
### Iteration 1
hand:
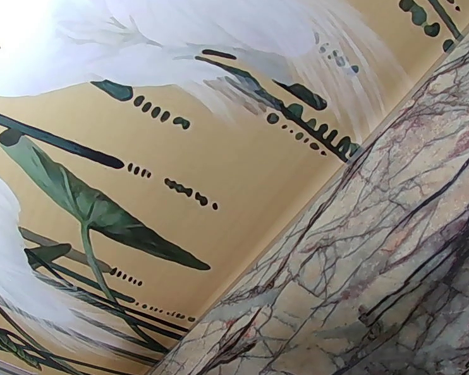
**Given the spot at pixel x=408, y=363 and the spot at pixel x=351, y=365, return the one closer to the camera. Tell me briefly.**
Going with the spot at pixel x=408, y=363.

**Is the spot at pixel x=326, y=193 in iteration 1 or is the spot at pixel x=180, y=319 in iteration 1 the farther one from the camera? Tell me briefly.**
Probably the spot at pixel x=180, y=319 in iteration 1.

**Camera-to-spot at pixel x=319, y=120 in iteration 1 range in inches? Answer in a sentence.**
The camera is 20.1 inches from the spot at pixel x=319, y=120 in iteration 1.


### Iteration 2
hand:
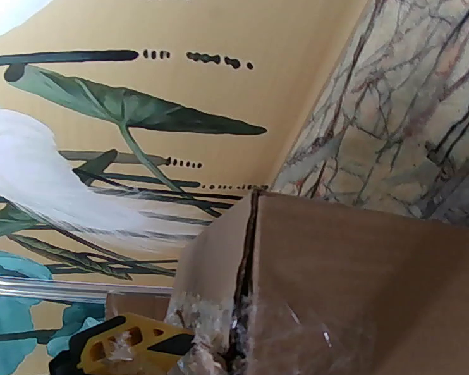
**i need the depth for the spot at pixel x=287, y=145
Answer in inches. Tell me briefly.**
Maybe 24.4 inches.

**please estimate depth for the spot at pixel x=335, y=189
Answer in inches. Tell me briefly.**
Somewhere near 17.7 inches.

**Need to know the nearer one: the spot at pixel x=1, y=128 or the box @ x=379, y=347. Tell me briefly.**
the box @ x=379, y=347


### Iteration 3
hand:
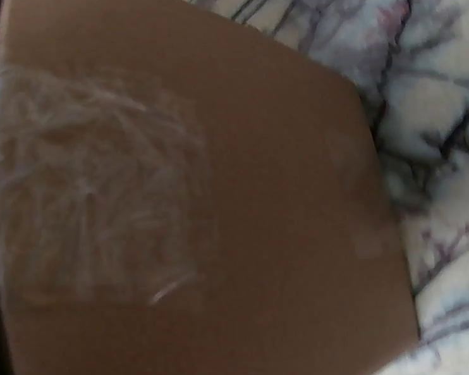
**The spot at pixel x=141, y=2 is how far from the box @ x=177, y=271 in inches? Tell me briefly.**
Close to 2.9 inches.

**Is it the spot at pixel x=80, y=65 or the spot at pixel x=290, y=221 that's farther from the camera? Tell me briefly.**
the spot at pixel x=290, y=221

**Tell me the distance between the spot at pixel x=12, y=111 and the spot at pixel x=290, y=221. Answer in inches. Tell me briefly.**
Roughly 3.2 inches.

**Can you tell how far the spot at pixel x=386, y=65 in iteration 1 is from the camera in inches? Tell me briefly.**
The depth is 18.4 inches.

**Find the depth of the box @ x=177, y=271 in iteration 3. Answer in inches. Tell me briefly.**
Roughly 3.5 inches.

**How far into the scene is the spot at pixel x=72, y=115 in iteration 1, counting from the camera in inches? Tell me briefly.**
It's about 19.4 inches away.

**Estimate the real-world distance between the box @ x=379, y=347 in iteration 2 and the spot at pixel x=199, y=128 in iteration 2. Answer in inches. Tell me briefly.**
It's about 18.2 inches.

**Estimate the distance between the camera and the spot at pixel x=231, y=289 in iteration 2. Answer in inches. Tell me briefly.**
6.4 inches.

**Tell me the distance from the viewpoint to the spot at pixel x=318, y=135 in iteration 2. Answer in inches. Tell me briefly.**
Its depth is about 19.8 inches.

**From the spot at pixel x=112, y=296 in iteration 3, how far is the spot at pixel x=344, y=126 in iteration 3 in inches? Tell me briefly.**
Somewhere around 4.9 inches.

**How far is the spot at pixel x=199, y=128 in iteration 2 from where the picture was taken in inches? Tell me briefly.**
That's 22.9 inches.

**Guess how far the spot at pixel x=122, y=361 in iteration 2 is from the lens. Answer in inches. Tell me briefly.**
Approximately 8.0 inches.

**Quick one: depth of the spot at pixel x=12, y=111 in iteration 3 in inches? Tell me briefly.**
Roughly 2.9 inches.

